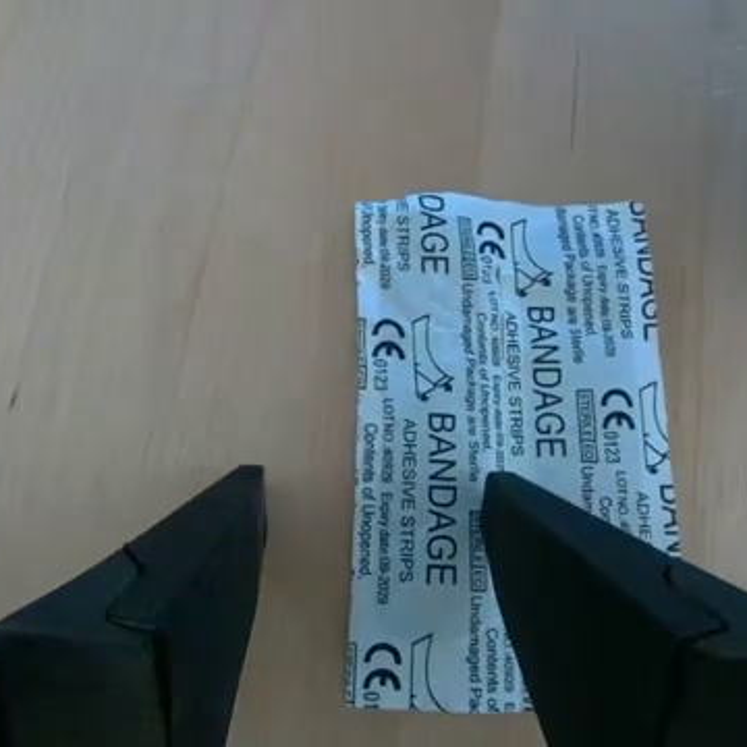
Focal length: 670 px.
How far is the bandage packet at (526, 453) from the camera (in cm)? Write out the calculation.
Actual span ≈ 4.8 cm
Edges: (356, 450), (670, 457)
Span in the image = √((670 - 356)² + (457 - 450)²) = 314 px
Distance = focal length · actual span / span in the image = 670 · 4.8 / 314 = 10.2 cm
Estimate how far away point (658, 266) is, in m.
0.109
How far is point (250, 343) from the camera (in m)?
0.099
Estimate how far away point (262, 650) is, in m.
0.090
